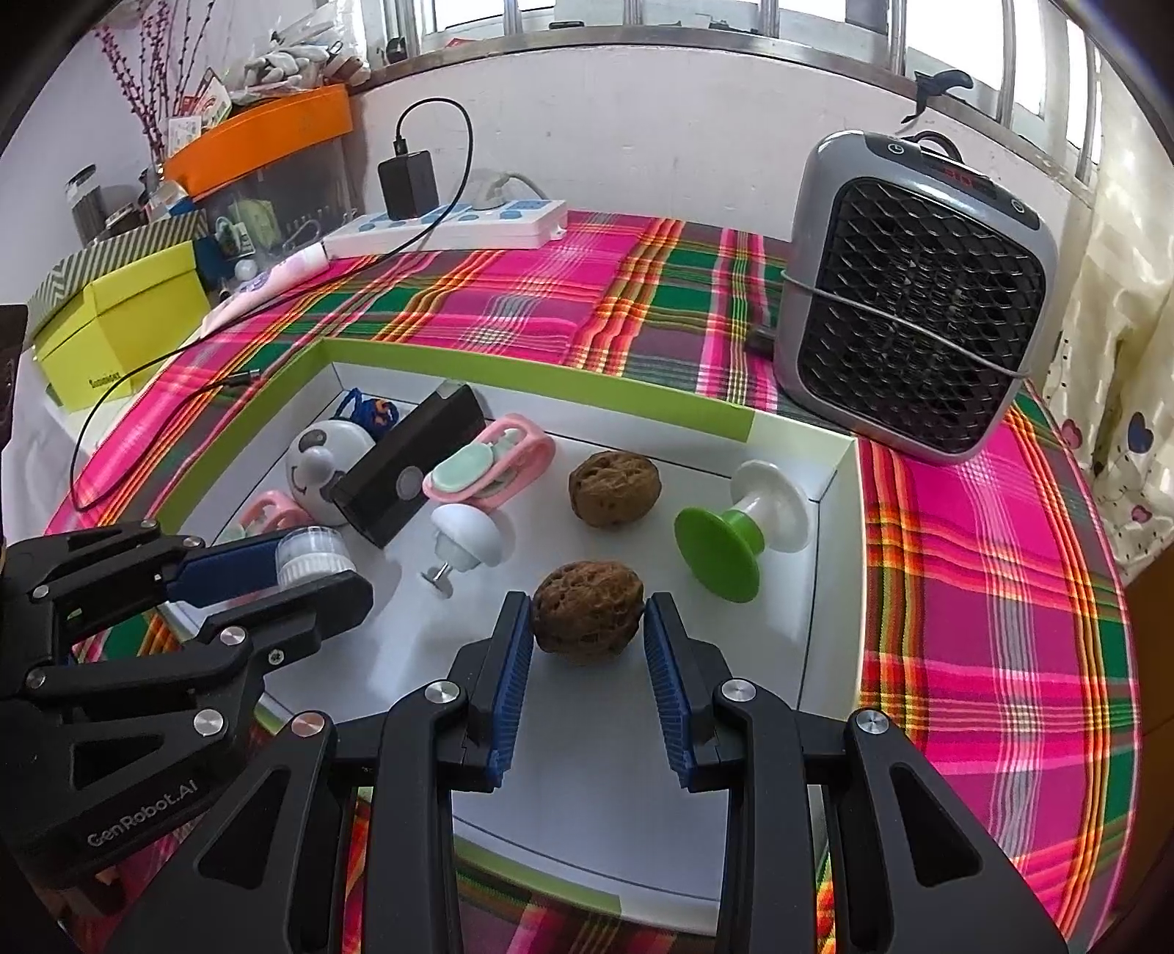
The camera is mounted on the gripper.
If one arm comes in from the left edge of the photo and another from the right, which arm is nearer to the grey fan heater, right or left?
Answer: Right
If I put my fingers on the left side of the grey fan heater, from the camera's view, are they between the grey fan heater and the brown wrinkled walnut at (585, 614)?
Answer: Yes
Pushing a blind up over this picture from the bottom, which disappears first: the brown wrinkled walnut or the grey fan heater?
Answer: The brown wrinkled walnut
